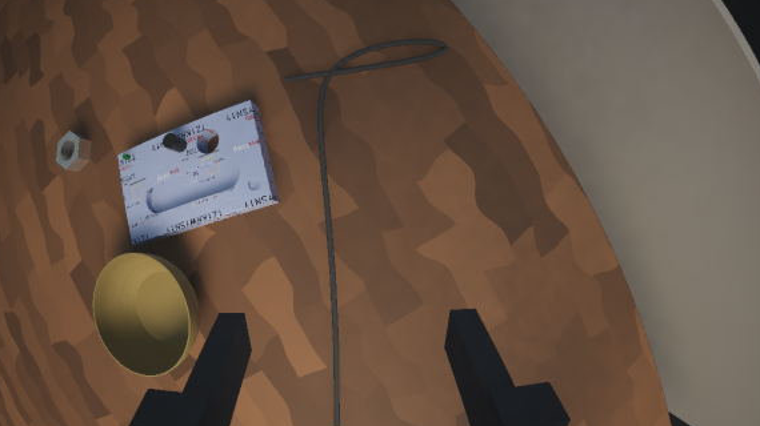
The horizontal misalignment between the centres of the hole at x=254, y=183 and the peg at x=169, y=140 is 8cm.
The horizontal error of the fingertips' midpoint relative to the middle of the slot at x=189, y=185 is 17cm.
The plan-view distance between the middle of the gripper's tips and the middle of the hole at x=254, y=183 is 12cm.
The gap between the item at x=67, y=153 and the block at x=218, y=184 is 6cm.
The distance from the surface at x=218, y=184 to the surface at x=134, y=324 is 17cm.
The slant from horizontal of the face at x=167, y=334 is 1 degree.
